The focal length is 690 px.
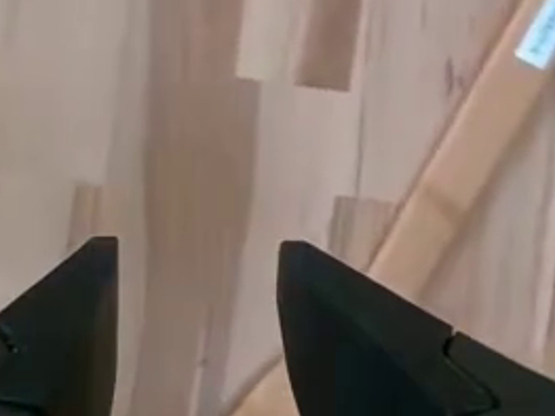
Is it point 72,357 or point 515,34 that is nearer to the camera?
point 72,357

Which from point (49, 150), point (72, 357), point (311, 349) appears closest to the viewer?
point (72, 357)

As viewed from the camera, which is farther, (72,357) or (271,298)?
(271,298)

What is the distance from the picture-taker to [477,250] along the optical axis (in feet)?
0.936

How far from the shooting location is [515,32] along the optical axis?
277 mm

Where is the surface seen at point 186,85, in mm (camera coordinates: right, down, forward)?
(-35, -47, 260)

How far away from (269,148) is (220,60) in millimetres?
39

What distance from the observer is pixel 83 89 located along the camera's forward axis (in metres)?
0.254

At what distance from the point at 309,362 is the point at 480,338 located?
21.1 centimetres

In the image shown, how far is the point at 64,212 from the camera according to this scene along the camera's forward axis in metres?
0.257

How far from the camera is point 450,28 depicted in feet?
0.900

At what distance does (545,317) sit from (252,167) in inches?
5.03

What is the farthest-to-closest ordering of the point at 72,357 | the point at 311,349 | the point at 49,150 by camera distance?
the point at 49,150
the point at 311,349
the point at 72,357

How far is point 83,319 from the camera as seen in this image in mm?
75

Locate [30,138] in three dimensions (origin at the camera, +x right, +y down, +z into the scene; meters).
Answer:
(-0.096, -0.027, 0.252)

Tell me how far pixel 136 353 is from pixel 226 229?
0.061m

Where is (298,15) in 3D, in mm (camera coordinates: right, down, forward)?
(7, -74, 264)

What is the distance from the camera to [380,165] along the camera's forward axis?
0.276 meters

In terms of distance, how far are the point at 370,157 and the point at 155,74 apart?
0.291 ft

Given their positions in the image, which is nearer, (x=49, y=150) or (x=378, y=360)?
(x=378, y=360)

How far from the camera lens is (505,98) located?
0.918 ft

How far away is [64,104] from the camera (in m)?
0.253
